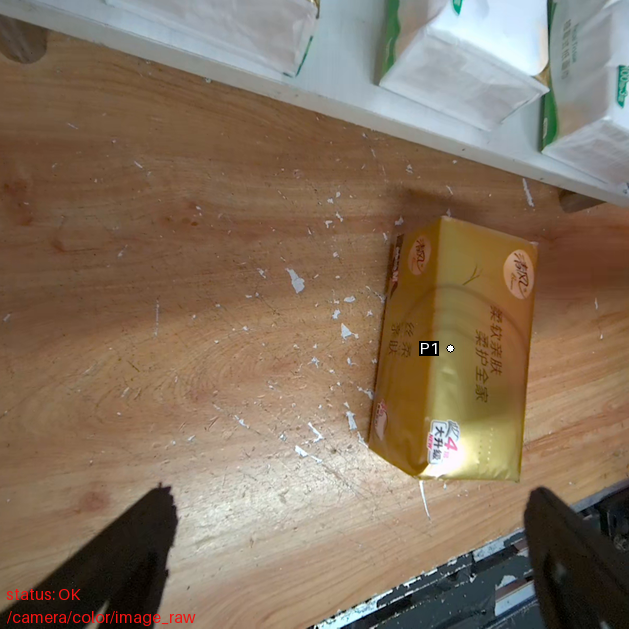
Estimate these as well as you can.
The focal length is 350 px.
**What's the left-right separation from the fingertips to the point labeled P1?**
right: 6.7 cm

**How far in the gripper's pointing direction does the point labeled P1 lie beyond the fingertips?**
roughly 12.3 cm

